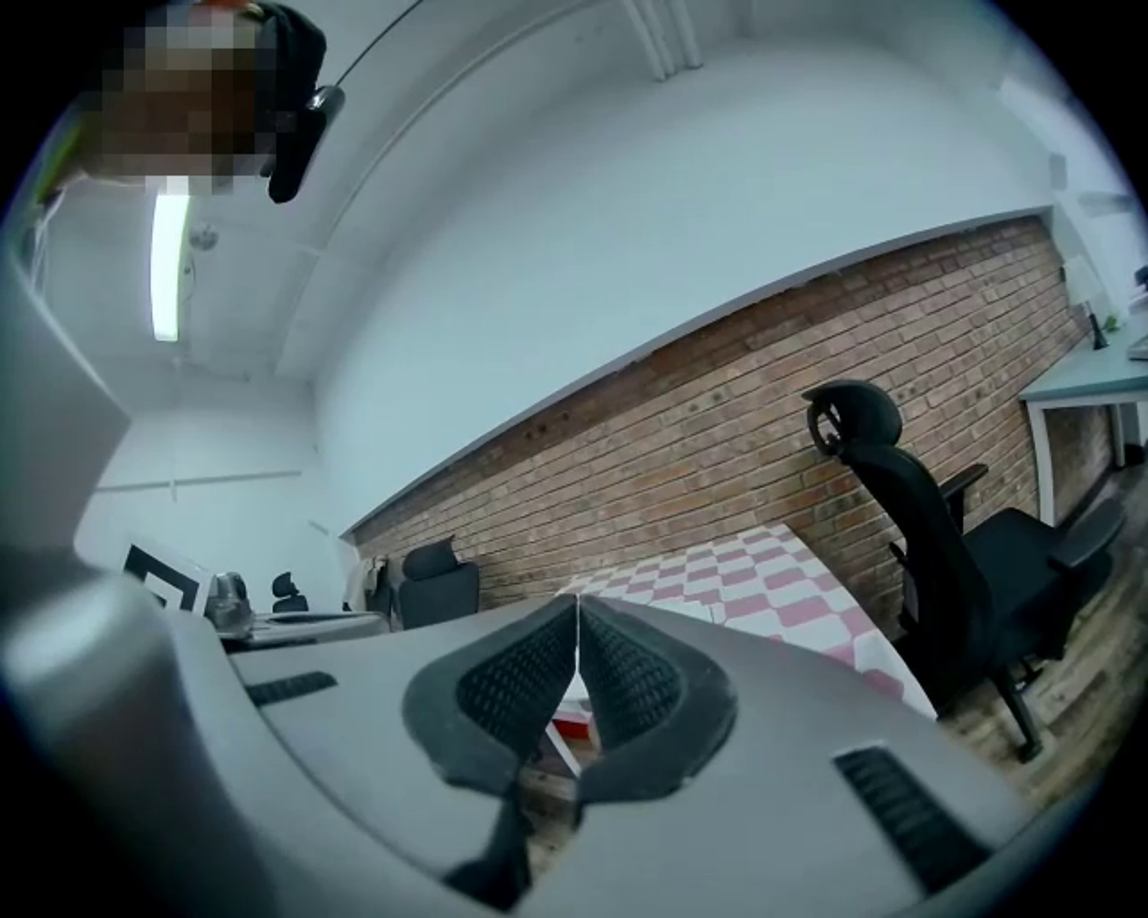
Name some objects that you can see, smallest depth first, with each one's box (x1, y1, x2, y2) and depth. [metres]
pink checkered tablecloth: [560, 524, 936, 719], 0.489 m
black office chair: [398, 536, 479, 629], 1.083 m

